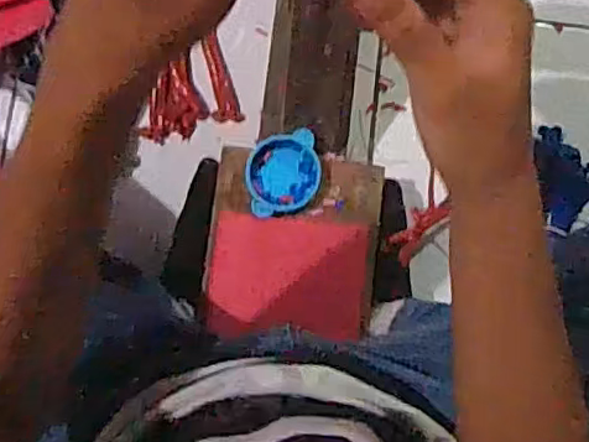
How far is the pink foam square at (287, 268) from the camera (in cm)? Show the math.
Edge pixels: (206, 273), (371, 273)
Actual span ≈ 15.8 cm
Apparent span = 371 - 206 = 165 px
Focal length ≈ 700 px
Distance = focal length * actual span / apparent span = 700 * 15.8 / 165 = 67.0 cm
